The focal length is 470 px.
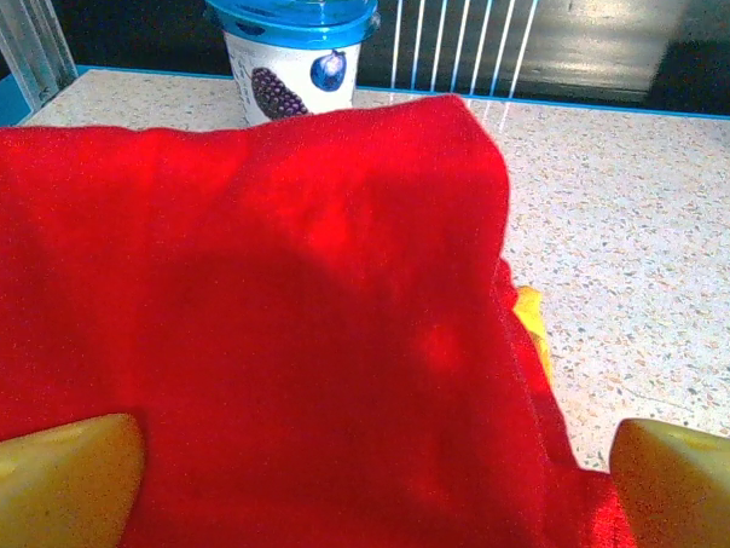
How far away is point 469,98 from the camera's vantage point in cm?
40.6

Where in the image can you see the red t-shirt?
[284, 321]

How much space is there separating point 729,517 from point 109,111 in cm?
41.3

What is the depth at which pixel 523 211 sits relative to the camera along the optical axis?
29.4 centimetres

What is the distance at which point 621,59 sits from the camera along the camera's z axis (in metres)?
0.406

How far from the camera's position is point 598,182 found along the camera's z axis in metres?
0.322

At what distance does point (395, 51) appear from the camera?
1.360 ft

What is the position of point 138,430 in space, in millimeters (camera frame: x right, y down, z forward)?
(-45, 31, 93)

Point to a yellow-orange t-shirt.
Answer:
(532,327)

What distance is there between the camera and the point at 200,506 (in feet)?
0.294

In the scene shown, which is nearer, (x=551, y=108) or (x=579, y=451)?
(x=579, y=451)

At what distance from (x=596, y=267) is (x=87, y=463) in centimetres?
25.4

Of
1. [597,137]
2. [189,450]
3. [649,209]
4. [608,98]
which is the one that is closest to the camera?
[189,450]

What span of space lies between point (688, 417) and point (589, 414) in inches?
1.69

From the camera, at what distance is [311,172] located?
3.45 inches

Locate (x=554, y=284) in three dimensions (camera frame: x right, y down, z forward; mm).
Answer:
(101, 6, 249)

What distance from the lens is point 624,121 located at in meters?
0.389

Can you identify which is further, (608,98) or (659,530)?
(608,98)

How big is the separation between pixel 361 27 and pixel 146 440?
21.7 centimetres
